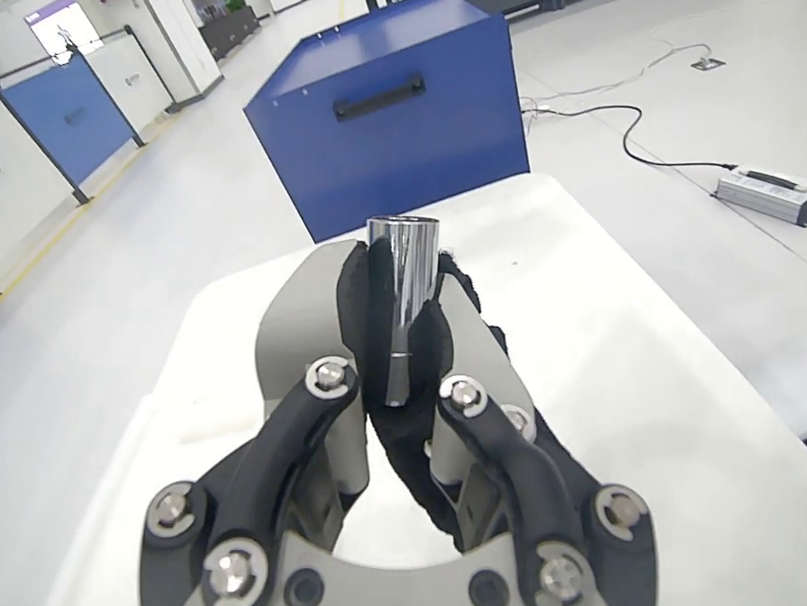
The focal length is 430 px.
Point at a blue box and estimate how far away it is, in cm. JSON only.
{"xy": [393, 109], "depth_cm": 64.7}
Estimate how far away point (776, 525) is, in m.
0.25
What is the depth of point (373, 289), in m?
0.12
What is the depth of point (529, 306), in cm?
46.0
